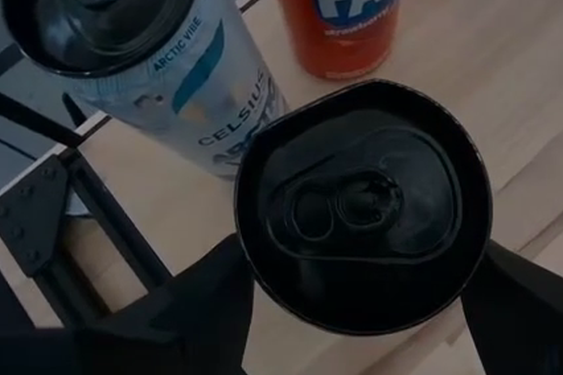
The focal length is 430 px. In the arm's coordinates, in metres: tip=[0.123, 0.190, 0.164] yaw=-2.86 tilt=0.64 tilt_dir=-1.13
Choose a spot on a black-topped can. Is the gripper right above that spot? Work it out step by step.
Black-topped can: at (362, 219)
Where the gripper would land: (367, 259)
Offset right in the image ≈ 0.000 m
Offset up in the image ≈ 0.006 m
Image right, in the arm's axes = (cos(yaw), sin(yaw)) = (cos(-2.86), sin(-2.86)) = (-0.961, -0.278)
Image up, in the arm's axes = (-sin(yaw), cos(yaw)) = (0.278, -0.961)
Move = offset right × image right + offset up × image up = 0.000 × (-0.961, -0.278) + 0.006 × (0.278, -0.961) = (0.002, -0.006) m
Goal = tip + move = (0.123, 0.190) + (0.002, -0.006) = (0.125, 0.184) m
Distance to move = √(0.002² + (-0.006)²) = 0.006 m
Lined up (within 0.02 m)? 0.006 < 0.02, so yes
